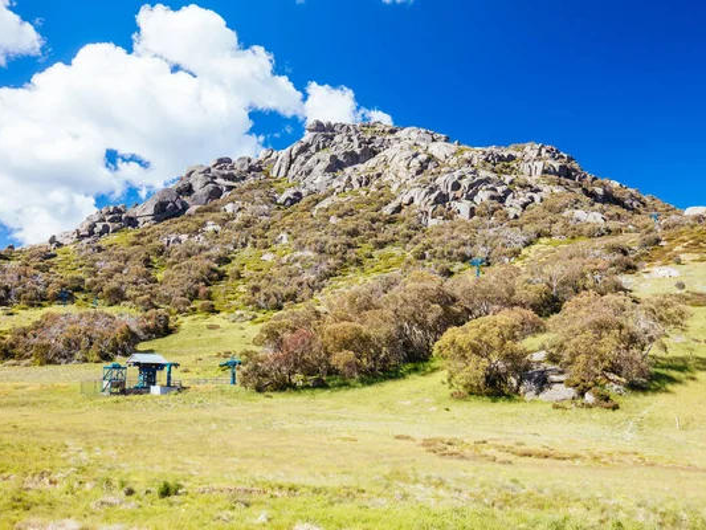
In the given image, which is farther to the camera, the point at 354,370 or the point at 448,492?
the point at 354,370

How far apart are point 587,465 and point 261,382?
127 feet

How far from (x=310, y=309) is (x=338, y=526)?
64464 millimetres

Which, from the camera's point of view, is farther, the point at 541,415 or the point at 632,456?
the point at 541,415

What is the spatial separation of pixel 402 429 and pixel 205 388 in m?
29.5

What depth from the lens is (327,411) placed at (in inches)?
1765

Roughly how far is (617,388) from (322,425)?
2975 cm

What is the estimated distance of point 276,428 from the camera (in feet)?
115

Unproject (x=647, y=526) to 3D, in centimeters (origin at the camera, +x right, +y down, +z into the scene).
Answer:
(1067, 951, 1557)

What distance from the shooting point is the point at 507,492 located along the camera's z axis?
1900 centimetres

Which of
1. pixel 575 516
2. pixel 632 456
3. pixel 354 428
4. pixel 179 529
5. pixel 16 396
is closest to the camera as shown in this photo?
pixel 179 529

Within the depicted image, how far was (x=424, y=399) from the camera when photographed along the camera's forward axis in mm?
48861

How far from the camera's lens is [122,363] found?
75222 millimetres

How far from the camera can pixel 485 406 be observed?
44.8m

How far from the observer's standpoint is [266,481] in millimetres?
18873

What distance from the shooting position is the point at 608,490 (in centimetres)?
1957

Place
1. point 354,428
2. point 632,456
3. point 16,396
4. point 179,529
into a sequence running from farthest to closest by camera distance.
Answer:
point 16,396 → point 354,428 → point 632,456 → point 179,529

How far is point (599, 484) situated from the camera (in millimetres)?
20695

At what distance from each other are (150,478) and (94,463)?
473 centimetres

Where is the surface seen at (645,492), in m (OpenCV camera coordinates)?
(13.31, 10.36, 19.52)

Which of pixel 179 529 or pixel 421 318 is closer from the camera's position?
pixel 179 529

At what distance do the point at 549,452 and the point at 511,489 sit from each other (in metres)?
10.2

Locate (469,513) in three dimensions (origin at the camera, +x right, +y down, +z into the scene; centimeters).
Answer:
(421, 899, 1564)
